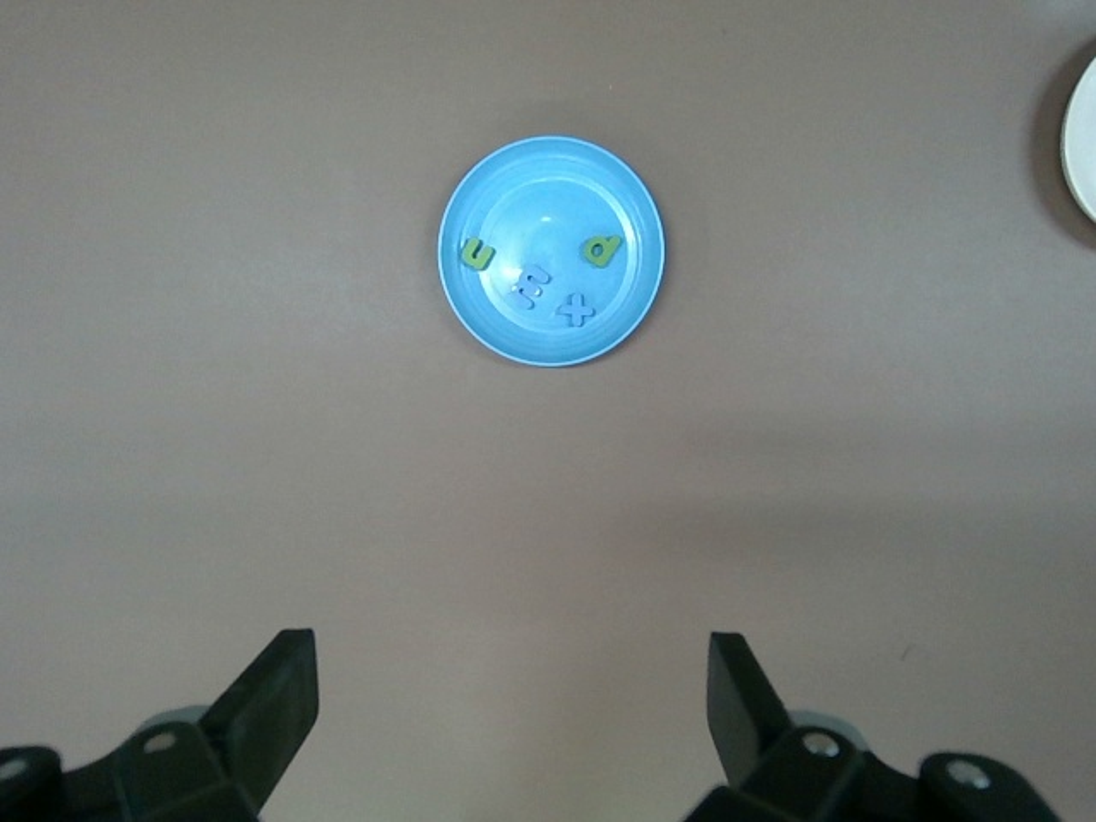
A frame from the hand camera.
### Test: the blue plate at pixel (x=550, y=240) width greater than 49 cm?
No

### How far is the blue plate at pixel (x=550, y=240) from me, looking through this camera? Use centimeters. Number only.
60.0

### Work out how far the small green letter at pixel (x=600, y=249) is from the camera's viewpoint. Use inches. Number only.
23.5

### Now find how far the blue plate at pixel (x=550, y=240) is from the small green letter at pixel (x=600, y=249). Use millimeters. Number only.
46

